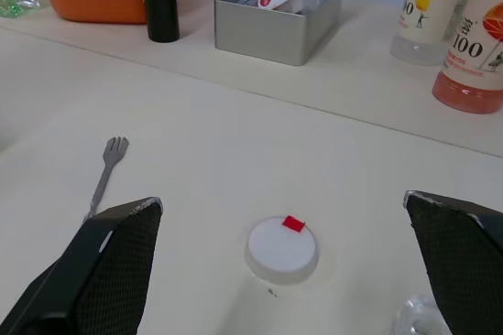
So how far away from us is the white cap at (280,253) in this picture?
Roughly 189mm.
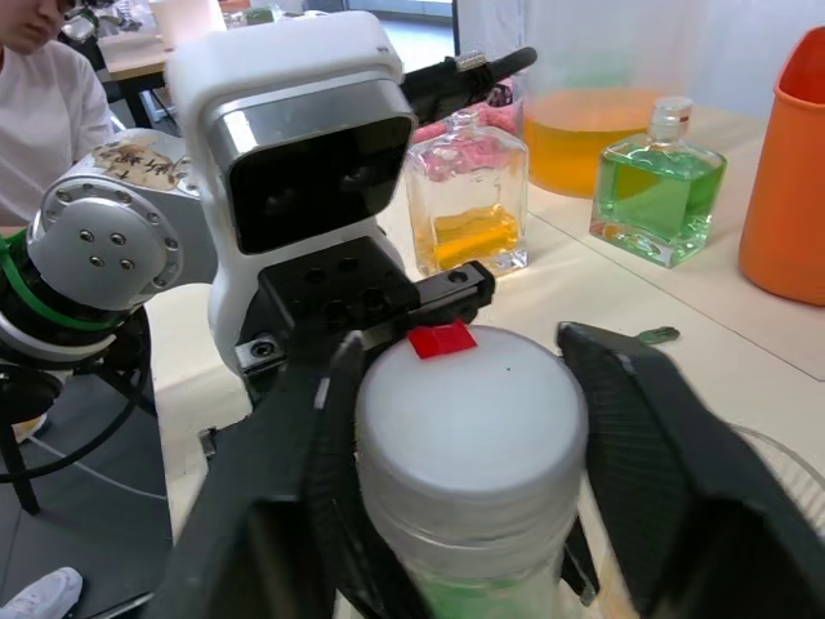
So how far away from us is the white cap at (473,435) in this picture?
Roughly 82mm.
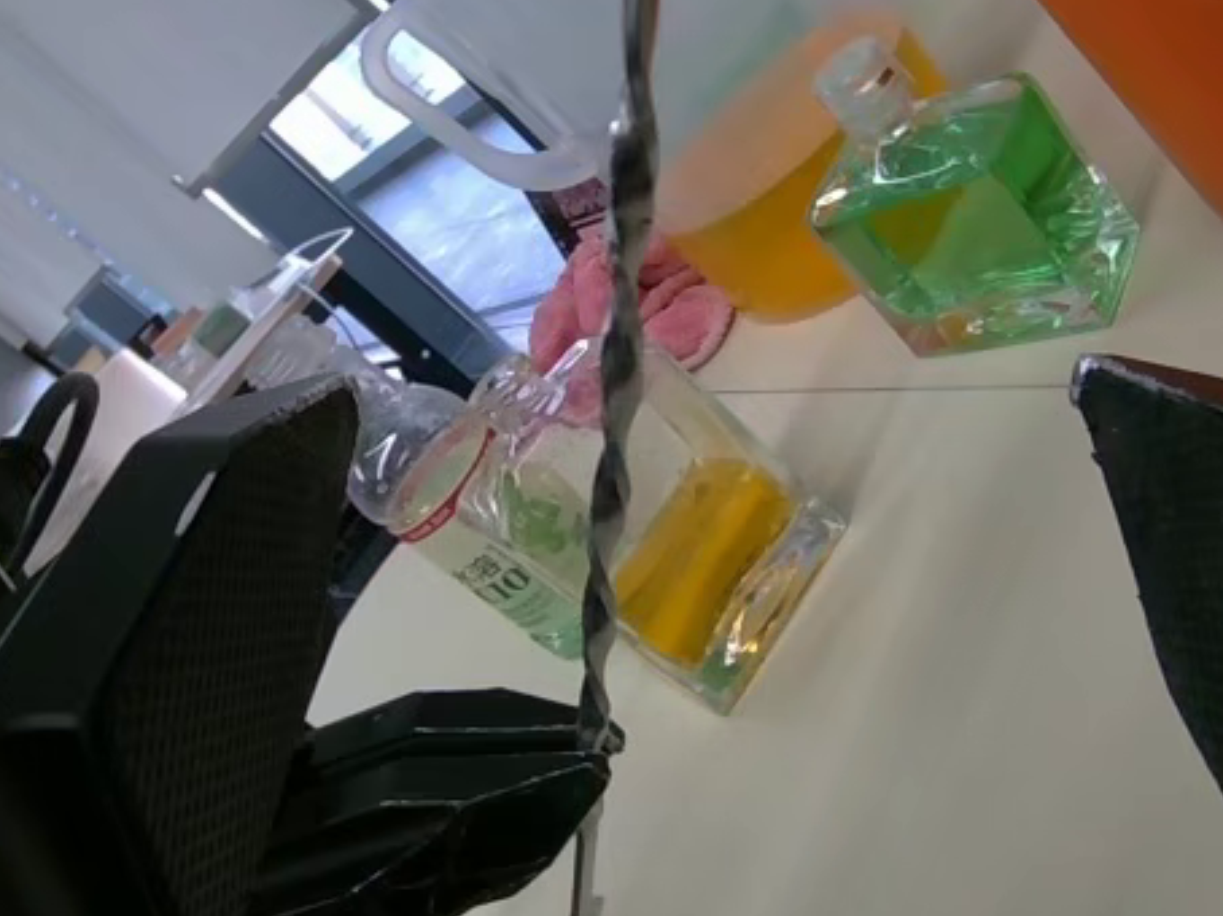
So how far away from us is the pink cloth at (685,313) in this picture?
Roughly 614mm.
